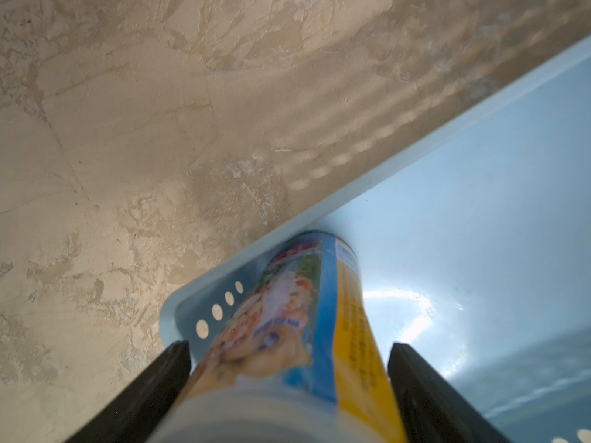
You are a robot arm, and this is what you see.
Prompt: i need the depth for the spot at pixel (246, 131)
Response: 6.9 inches

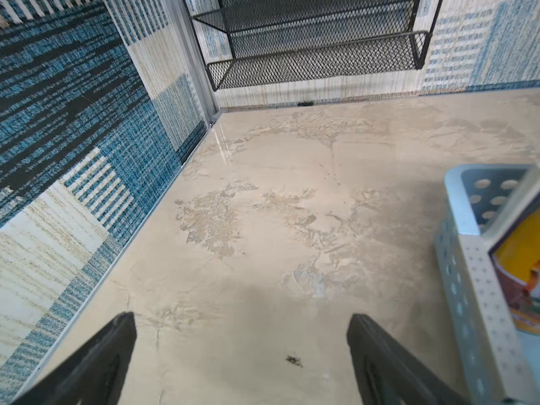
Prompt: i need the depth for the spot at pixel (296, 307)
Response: 8.8 inches

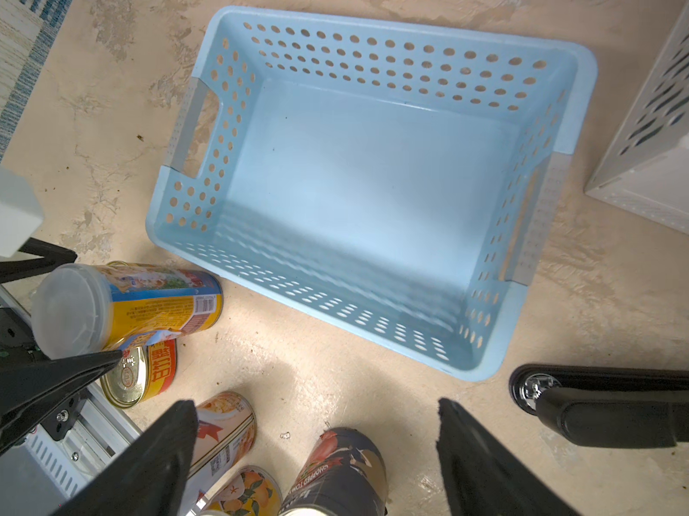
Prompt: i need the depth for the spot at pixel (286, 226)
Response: 12.3 inches

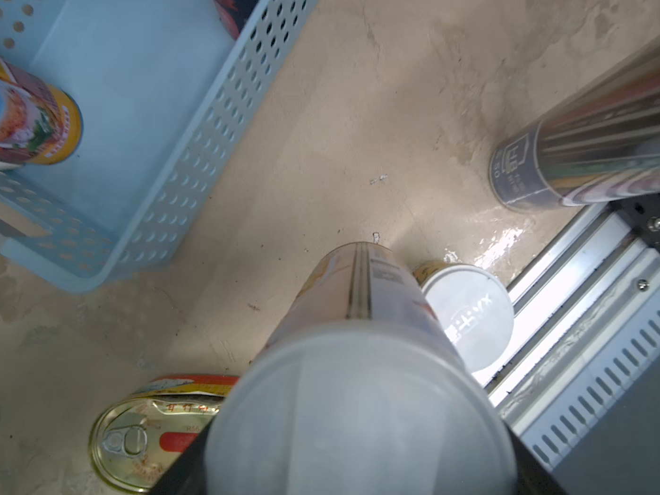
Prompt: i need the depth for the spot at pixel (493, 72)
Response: 10.2 inches

